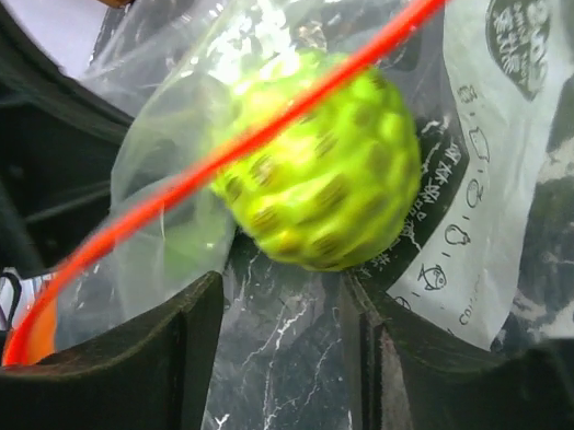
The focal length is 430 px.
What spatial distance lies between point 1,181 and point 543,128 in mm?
176

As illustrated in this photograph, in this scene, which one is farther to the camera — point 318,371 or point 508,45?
point 318,371

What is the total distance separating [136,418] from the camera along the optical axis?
0.220 feet

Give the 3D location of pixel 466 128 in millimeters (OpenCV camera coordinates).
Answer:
(64, -31, 153)

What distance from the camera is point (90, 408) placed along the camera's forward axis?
52 millimetres

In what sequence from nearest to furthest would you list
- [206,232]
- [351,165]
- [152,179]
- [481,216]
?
[351,165], [481,216], [152,179], [206,232]

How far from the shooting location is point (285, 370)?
0.639 ft

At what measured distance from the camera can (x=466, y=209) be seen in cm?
14.7

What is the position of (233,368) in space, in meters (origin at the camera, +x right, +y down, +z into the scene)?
(-0.028, 0.080, 0.223)

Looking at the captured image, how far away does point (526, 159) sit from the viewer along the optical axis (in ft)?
0.443

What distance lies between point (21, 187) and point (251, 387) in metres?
0.133

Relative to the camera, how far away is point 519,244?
5.16 inches

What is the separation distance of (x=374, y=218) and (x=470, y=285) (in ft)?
0.141

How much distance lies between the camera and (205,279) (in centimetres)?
13.0

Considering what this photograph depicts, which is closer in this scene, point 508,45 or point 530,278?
point 530,278

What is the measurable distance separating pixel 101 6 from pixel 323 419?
1.907ft

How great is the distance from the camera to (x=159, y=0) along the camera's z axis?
413 millimetres

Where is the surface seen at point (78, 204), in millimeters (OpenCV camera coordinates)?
(-77, -4, 161)

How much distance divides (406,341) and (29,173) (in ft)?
0.465

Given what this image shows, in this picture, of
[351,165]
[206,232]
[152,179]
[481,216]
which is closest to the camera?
[351,165]

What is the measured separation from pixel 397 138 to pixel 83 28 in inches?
22.54

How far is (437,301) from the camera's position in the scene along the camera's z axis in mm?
147
